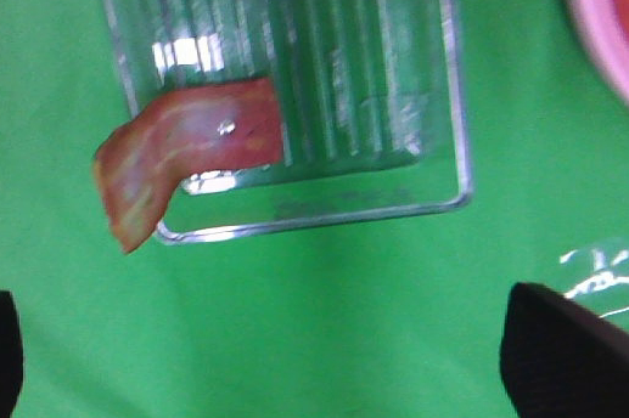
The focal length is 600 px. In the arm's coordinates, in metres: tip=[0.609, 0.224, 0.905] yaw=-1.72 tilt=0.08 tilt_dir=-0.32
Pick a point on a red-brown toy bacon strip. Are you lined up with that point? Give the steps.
Red-brown toy bacon strip: at (197, 130)
Going straight down, the gripper lands at: (250, 141)
Gap right in the picture ≈ -0.025 m
Gap up in the picture ≈ 0.004 m
Picture right, in the arm's axes = (cos(yaw), sin(yaw)) = (cos(-1.72), sin(-1.72)) = (-0.149, -0.989)
Picture up, in the arm's axes = (-sin(yaw), cos(yaw)) = (0.989, -0.149)
Move = gap right × picture right + gap up × picture up = -0.025 × (-0.149, -0.989) + 0.004 × (0.989, -0.149) = (0.008, 0.024) m
New position = tip + move = (0.609, 0.224) + (0.008, 0.024) = (0.617, 0.248) m
Distance to move = √(0.008² + 0.024²) = 0.025 m
Lined up (within 0.02 m)? 0.025 ≥ 0.02, so no
